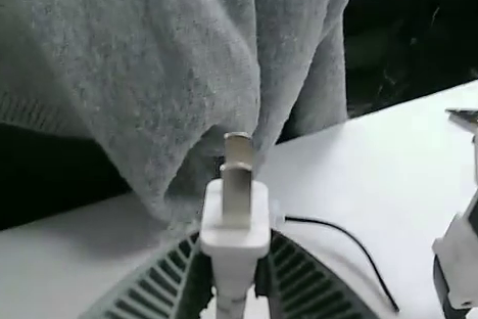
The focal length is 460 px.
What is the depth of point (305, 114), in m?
0.488
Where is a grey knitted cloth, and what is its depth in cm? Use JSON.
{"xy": [151, 36], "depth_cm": 31.5}
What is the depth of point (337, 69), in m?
0.463
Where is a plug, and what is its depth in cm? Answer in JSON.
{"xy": [235, 224], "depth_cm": 11.3}
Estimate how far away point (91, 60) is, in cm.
31.8
